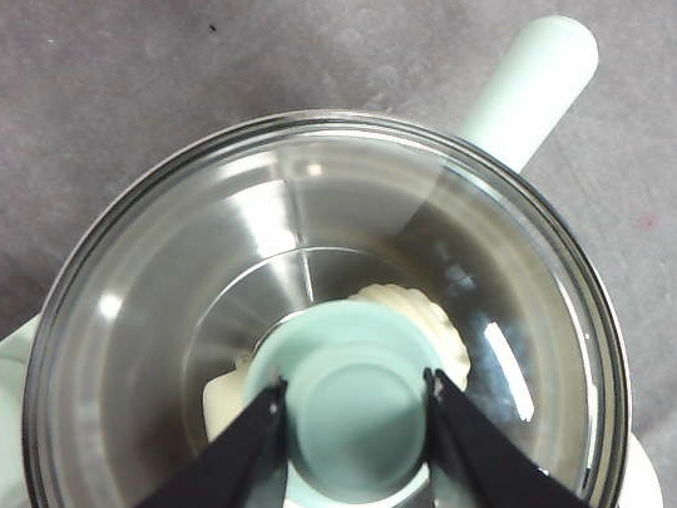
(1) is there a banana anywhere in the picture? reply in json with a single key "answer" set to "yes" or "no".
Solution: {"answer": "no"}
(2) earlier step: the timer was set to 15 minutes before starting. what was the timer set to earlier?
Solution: it was set to 15 minutes.
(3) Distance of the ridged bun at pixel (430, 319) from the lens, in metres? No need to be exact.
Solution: 0.18 m.
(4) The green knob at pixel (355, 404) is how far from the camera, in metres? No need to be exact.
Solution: 0.11 m.
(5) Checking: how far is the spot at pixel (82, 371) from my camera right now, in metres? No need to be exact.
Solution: 0.15 m.
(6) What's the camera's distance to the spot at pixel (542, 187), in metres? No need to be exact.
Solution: 0.33 m.
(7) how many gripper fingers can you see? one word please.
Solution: two
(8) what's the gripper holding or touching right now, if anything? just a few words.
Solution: the lid's pale green knob
